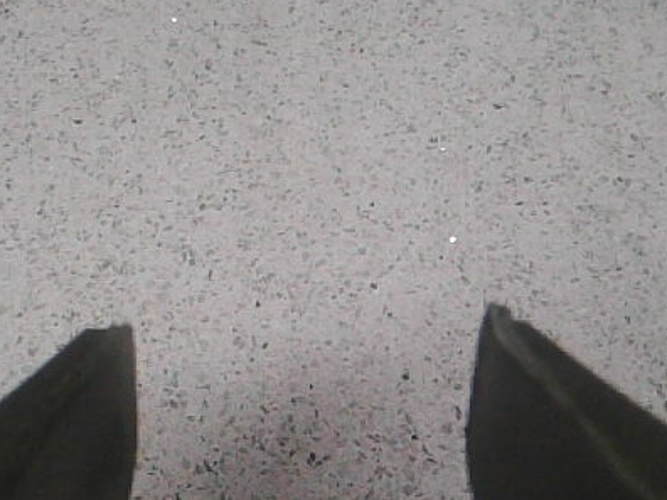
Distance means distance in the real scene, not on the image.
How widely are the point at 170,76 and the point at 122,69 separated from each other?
2.0 cm

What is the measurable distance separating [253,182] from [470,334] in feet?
0.311

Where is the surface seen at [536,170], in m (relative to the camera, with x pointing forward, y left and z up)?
(0.317, -0.077, 0.030)

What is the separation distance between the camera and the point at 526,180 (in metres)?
0.315

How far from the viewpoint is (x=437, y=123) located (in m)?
0.322

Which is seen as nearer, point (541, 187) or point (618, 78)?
point (541, 187)

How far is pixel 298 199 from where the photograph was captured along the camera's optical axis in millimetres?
303

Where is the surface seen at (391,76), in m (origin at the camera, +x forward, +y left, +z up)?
(0.330, -0.023, 0.070)

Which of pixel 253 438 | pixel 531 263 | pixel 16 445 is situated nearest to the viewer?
pixel 16 445

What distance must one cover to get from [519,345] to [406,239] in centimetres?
19.5

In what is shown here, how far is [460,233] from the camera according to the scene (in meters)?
0.303

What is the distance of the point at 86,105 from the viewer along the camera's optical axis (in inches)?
12.30

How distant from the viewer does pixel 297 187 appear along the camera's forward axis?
0.305 m

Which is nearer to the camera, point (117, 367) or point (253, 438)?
point (117, 367)

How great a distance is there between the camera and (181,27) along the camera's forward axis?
1.088 ft

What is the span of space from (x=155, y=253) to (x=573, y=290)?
0.485 ft

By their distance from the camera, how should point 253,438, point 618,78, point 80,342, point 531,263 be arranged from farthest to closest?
point 618,78 > point 531,263 > point 253,438 > point 80,342

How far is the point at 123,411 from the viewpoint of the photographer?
0.113 meters

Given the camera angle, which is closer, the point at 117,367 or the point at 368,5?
the point at 117,367

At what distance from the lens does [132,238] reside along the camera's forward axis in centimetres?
29.1

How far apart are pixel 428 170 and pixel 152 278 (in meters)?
0.110

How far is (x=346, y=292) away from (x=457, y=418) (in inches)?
2.17

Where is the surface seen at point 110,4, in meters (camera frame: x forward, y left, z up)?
(0.334, 0.093, 0.102)
